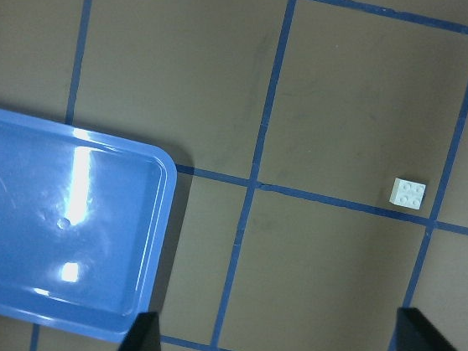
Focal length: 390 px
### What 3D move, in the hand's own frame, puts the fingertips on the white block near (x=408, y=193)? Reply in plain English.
18.5 centimeters right, 0.4 centimeters up and 32.2 centimeters forward in the hand's frame.

